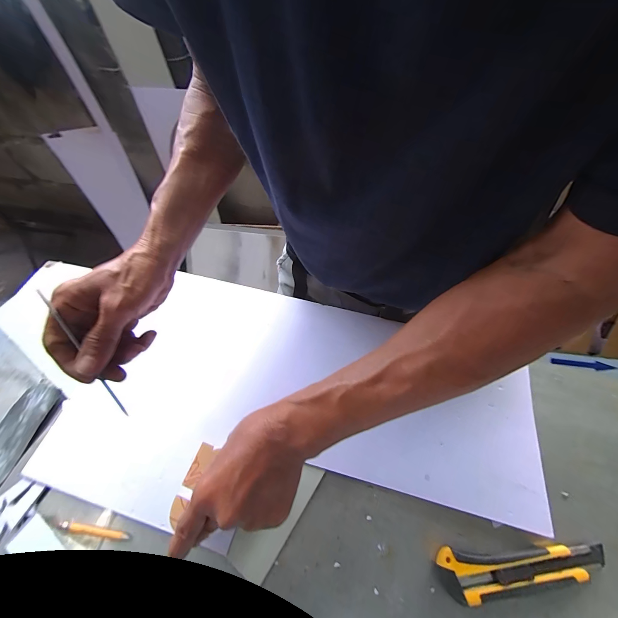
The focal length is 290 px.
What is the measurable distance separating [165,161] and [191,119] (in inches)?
33.97

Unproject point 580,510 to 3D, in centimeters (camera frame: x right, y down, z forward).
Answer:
(29.0, 21.5, 31.0)

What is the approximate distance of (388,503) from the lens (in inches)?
13.04

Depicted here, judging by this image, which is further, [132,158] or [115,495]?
[132,158]

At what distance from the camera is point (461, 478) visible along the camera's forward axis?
13.09 inches

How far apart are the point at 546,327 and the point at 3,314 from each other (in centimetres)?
75.1

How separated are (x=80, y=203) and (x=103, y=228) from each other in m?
0.144

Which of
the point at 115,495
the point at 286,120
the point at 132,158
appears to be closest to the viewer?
the point at 286,120

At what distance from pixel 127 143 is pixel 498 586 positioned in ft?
4.761

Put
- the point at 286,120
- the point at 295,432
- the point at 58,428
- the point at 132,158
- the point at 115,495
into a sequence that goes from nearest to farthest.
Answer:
1. the point at 286,120
2. the point at 295,432
3. the point at 115,495
4. the point at 58,428
5. the point at 132,158

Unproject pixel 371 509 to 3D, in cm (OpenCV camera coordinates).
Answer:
(7.1, 22.8, 33.0)

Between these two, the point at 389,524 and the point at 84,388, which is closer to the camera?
the point at 389,524

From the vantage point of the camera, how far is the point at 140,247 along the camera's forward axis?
28.1cm

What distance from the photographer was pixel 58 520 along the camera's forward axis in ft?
1.136

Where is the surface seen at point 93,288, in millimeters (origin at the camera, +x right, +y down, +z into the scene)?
(-190, -18, 256)

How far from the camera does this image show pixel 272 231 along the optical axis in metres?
1.194

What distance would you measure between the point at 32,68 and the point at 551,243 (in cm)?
145.2

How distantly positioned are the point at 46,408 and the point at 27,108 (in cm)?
140.9

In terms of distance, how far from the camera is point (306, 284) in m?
0.475

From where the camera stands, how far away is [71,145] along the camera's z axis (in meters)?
1.136

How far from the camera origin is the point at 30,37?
0.818 metres

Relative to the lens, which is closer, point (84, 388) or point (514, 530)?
point (514, 530)

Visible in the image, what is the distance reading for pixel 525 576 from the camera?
27.8 cm
